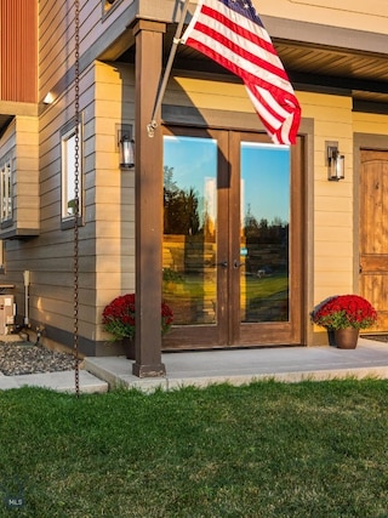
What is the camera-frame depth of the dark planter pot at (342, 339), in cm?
777.3
